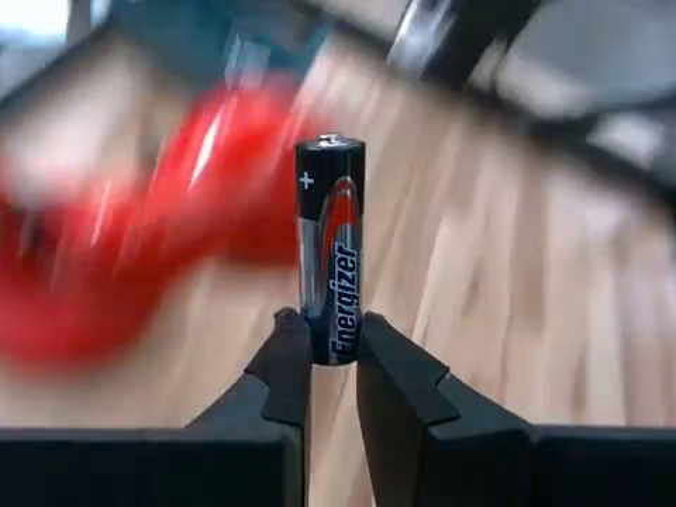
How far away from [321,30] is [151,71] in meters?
0.251

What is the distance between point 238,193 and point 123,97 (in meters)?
0.299

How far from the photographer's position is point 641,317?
536 mm

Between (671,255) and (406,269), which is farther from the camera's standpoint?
(671,255)

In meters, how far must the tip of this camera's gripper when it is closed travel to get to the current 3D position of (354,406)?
0.270

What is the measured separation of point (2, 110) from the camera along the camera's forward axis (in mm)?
379

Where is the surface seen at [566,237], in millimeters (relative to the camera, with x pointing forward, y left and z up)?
(566, -270, 19)

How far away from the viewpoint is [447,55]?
608 mm

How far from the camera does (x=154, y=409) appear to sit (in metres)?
0.306

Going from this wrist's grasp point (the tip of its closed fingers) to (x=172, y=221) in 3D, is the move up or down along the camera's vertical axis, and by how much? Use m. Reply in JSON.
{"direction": "up", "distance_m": 0.034}

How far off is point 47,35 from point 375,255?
405mm

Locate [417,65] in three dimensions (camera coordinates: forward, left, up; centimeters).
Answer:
(63.0, -10.6, 25.5)

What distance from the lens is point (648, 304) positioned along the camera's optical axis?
0.550 metres

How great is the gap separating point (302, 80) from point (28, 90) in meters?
0.295

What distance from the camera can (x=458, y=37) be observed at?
586 mm

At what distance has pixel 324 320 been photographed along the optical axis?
10.0cm

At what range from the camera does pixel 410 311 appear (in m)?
0.429

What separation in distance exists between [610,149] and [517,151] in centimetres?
14.8

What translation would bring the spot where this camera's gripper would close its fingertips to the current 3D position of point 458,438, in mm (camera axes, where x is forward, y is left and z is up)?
(-53, -15, -3)

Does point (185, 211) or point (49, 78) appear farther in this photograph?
point (49, 78)

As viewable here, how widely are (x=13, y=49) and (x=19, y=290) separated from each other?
286 millimetres

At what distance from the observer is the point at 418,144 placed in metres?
0.567

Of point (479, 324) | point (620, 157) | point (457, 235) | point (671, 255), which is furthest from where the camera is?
point (620, 157)

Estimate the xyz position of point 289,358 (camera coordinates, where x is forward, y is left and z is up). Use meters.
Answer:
(0.079, 0.009, -0.018)

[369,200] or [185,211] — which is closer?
[185,211]

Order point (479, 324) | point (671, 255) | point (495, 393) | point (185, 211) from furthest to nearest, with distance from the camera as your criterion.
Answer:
point (671, 255) → point (479, 324) → point (495, 393) → point (185, 211)

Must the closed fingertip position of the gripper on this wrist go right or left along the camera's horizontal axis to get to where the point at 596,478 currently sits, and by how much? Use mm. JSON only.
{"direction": "right", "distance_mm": 21}
